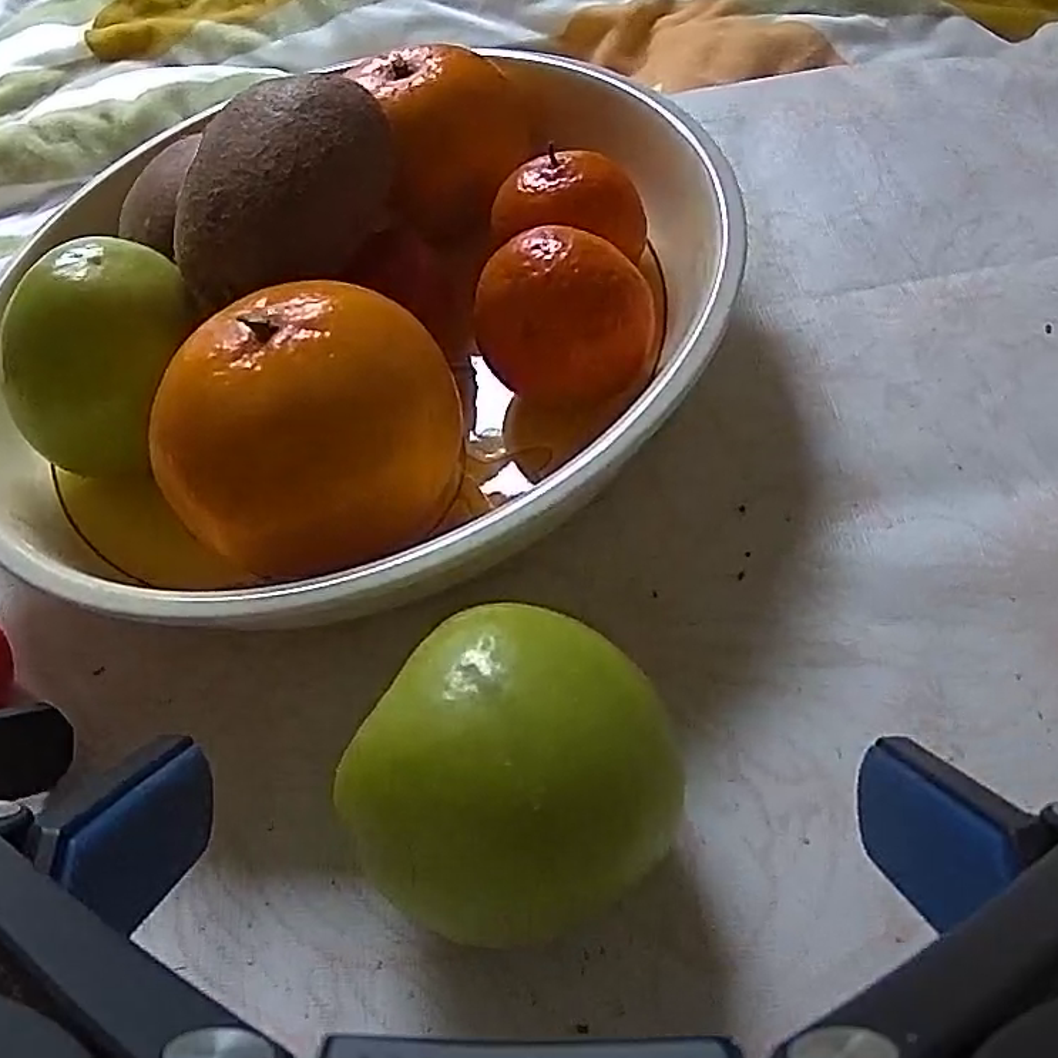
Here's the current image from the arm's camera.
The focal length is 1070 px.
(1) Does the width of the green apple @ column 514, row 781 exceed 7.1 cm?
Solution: Nope
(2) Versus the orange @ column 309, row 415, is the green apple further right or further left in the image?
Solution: Right
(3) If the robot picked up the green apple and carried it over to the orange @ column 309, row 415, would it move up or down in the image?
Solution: Up
